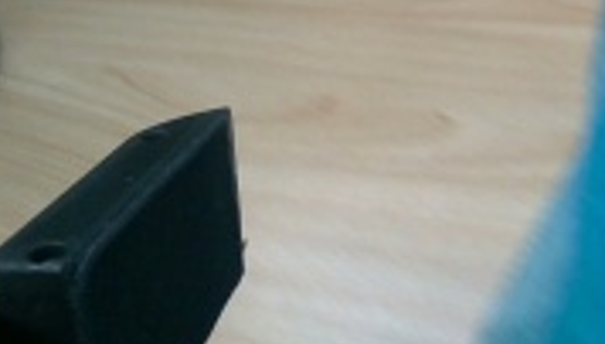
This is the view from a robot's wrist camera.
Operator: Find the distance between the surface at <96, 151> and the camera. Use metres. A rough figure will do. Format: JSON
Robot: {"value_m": 0.27}
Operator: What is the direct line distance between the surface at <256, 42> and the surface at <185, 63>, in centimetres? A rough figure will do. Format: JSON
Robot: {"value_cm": 3}
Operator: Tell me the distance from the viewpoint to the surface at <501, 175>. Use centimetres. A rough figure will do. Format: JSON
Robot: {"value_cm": 21}
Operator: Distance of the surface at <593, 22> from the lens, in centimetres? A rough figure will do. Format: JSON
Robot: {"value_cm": 24}
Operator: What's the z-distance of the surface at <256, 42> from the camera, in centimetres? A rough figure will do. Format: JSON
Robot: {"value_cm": 28}
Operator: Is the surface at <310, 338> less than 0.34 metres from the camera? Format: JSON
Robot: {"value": true}
